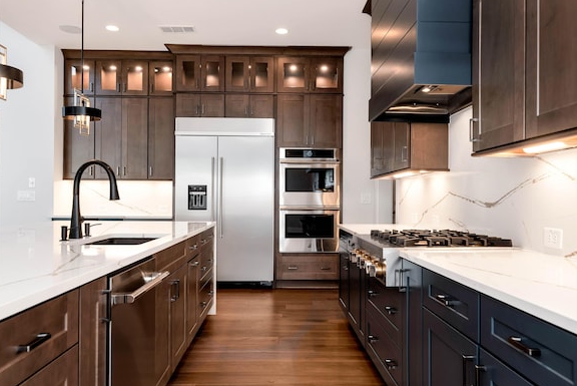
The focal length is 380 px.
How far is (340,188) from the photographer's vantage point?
4.79m

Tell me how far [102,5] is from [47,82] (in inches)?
65.0

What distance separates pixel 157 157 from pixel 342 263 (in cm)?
287

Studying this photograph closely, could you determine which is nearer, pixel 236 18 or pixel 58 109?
pixel 236 18

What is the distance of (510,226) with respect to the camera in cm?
209

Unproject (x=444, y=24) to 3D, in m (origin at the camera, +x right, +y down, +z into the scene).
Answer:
(0.78, -0.84, 1.90)

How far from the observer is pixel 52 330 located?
104 centimetres

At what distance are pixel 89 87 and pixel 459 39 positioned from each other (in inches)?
183

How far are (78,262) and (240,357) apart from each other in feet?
5.52

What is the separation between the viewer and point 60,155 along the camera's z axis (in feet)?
16.2

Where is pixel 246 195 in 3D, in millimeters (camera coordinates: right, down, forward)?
(-511, 25, 4715)

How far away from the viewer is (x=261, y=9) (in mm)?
3797

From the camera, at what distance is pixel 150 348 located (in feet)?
5.89

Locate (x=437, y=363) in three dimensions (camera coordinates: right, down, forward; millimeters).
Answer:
(608, 695, 1553)

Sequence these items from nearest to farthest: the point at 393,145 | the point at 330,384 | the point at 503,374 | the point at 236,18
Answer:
the point at 503,374, the point at 330,384, the point at 393,145, the point at 236,18

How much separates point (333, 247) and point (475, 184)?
2.50 m

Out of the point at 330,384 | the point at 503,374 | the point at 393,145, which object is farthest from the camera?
the point at 393,145

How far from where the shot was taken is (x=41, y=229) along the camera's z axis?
2.67 metres

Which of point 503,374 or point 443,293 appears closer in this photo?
point 503,374

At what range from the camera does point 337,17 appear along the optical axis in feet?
13.0

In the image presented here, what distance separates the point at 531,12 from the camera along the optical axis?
141cm

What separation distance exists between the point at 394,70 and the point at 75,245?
6.36 feet

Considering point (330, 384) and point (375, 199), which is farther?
point (375, 199)
